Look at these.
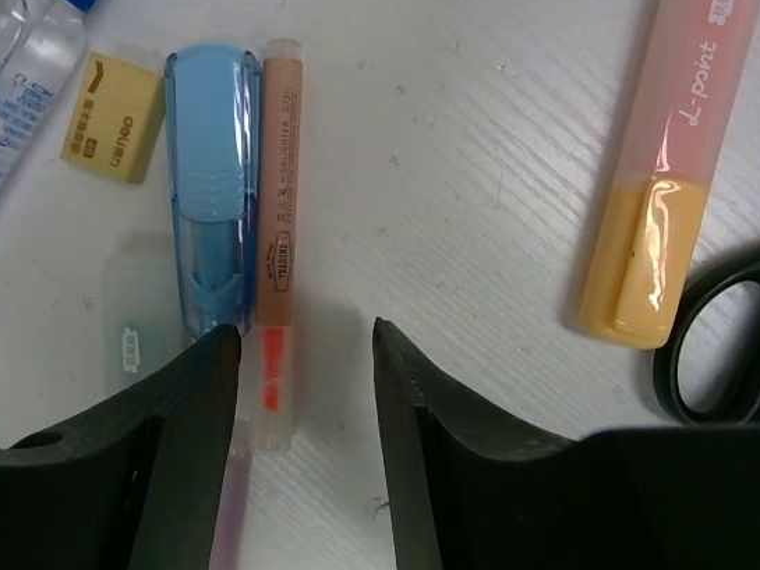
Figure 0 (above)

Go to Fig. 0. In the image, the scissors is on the right.
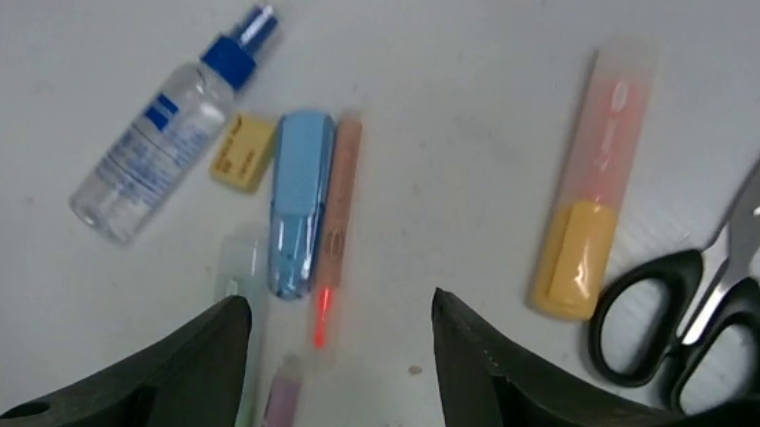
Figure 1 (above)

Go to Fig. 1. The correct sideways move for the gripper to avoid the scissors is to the left.
